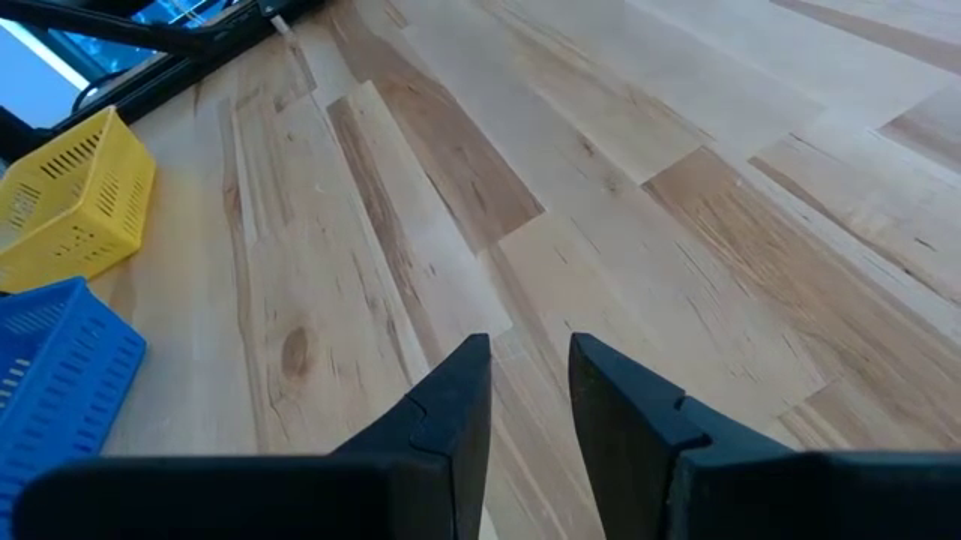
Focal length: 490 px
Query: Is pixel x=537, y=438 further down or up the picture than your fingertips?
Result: down
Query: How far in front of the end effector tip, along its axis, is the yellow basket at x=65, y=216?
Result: approx. 8.8 inches
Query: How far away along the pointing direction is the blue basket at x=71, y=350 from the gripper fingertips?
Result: approx. 5.3 inches
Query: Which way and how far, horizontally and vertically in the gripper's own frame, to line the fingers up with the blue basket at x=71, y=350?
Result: left by 9.3 inches, down by 3.0 inches
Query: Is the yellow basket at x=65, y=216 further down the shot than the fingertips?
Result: no
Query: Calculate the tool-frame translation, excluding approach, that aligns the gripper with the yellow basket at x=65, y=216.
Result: left by 11.7 inches, down by 1.0 inches
